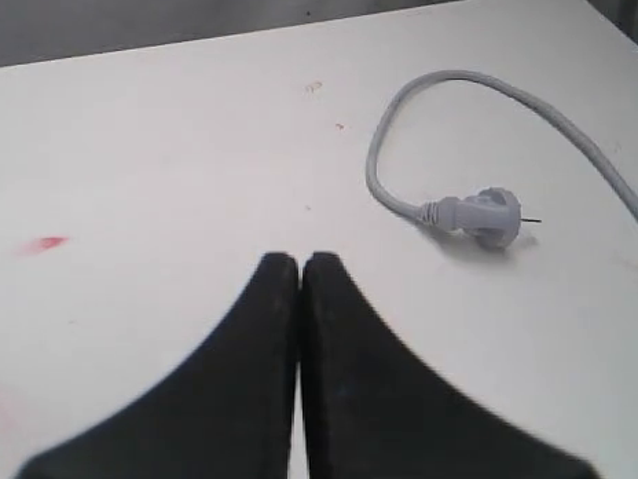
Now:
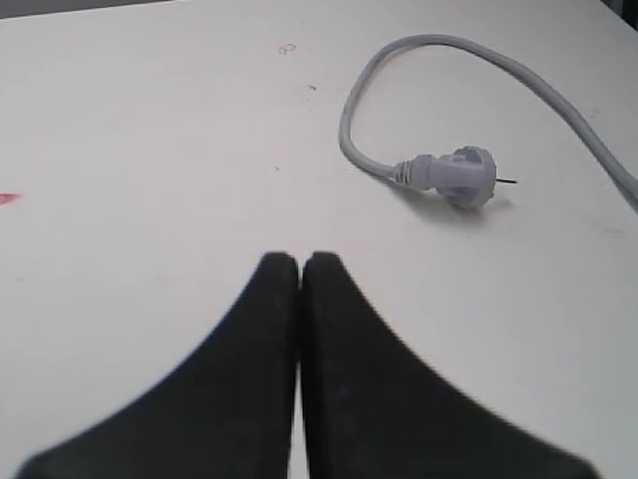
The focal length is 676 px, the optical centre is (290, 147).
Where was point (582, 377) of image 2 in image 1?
[607, 416]
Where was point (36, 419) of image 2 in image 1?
hidden
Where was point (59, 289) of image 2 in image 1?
[106, 331]
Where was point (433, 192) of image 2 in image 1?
[460, 232]
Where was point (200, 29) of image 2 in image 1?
[229, 68]
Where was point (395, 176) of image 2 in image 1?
[422, 217]
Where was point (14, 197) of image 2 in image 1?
[60, 240]
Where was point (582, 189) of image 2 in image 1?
[604, 226]
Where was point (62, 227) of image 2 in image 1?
[106, 270]
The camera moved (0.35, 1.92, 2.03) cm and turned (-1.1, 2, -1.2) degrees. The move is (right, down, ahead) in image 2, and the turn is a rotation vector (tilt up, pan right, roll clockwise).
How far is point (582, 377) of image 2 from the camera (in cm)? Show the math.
In image 1: (607, 416)
Lens distortion: small
With the camera's turn undone = (607, 416) rotated by (1.1, -2, 1.2) degrees = (571, 403)
Shift in y = 403 − 377 = 26 px
Pixels from centre = 403 − 147 = 256 px
Depth = (focal length × move down − pixels from centre × move ahead) / shift = (676 × 1.92 − 256 × 2.03) / 26 = (1297.92 − 519.68) / 26 = 778.24 / 26 = 29.9 cm
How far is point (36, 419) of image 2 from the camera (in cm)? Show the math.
In image 1: hidden, so can't triangulate
Estimated depth ≈ 30.2 cm
